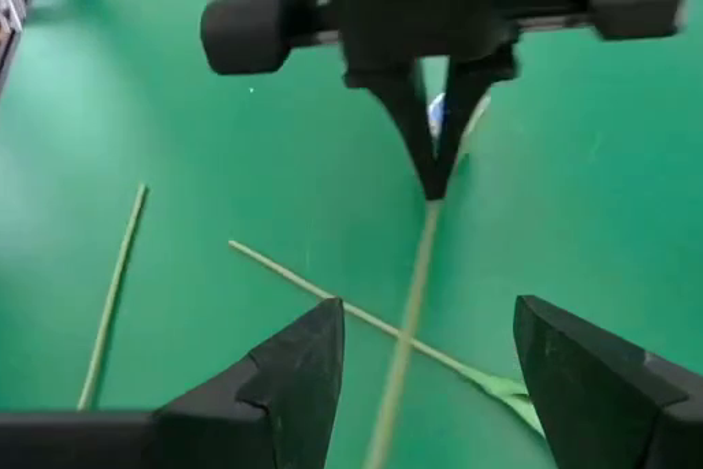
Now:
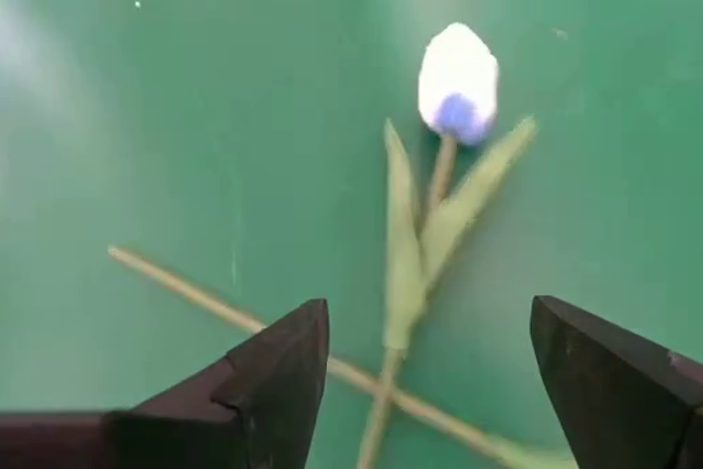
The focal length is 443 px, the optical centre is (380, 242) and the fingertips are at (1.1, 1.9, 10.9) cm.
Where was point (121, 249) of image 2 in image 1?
[236, 241]
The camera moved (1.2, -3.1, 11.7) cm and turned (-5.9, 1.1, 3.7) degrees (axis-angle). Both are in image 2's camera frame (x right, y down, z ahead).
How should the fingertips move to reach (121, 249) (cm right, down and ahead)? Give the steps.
In image 1: (236, 241)
Lens distortion: small
Without the rotation = (236, 241) rotated by (5.9, -1.1, -3.7) degrees = (225, 205)
Shift in x = 225 − 121 = 104 px
Pixels from centre = 225 − 380 = -155 px
Depth = (focal length × move right − pixels from centre × move ahead) ÷ shift = (443 × 1.2 − (-155) × 11.7) ÷ 104 = (531.6 − (-1813.5)) ÷ 104 = 2345.1 ÷ 104 = 22.5 cm
Right of the camera ≈ -13.3 cm
Down from the camera ≈ 0.4 cm
From the fingertips = (right, down, depth) − fingertips = (-13.3, 0.4, 22.5) − (1.1, 1.9, 10.9) = (-14.4, -1.5, 11.6) cm
Would closing now pinch that exact spot? no
